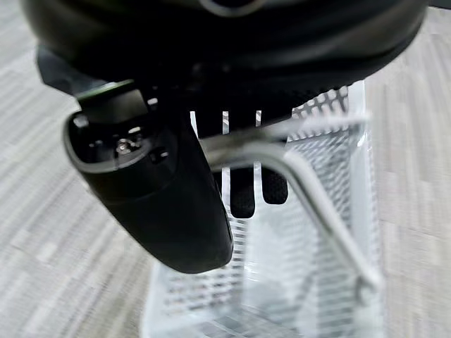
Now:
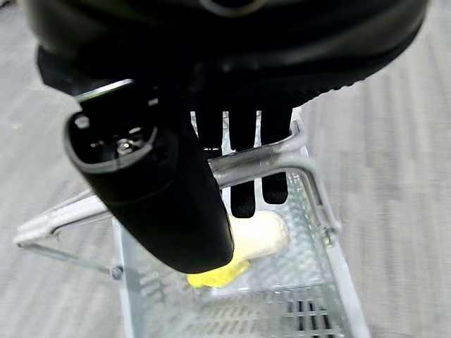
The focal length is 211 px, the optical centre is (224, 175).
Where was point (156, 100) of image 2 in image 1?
on the gripper
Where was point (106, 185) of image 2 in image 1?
on the gripper
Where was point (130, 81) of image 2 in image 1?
on the gripper
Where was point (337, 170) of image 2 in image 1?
hidden
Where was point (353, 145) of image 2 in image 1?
hidden
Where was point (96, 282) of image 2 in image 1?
[20, 264]
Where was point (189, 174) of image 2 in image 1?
on the gripper
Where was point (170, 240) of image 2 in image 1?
on the gripper
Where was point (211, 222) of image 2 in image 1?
on the gripper
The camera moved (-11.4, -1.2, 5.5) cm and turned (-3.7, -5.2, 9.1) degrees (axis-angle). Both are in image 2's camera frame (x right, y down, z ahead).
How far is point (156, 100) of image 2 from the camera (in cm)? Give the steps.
In image 1: it moves with the camera, so can't triangulate
Depth: about 5.5 cm
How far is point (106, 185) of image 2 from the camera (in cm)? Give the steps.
In image 1: it moves with the camera, so can't triangulate
Depth: about 5.6 cm
